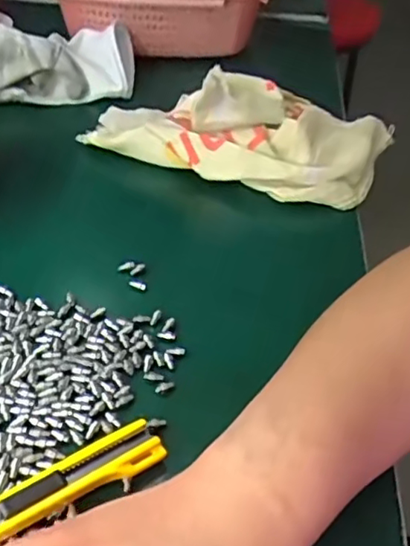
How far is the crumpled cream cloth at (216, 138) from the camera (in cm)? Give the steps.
Opposite edges: (110, 107), (373, 183)
Actual size ≈ 20.4 cm
Apparent size = √((373 - 110)² + (183 - 107)²) = 274 px
Focal length ≈ 600 px
Depth = focal length × actual size / apparent size = 600 × 20.4 / 274 = 44.7 cm
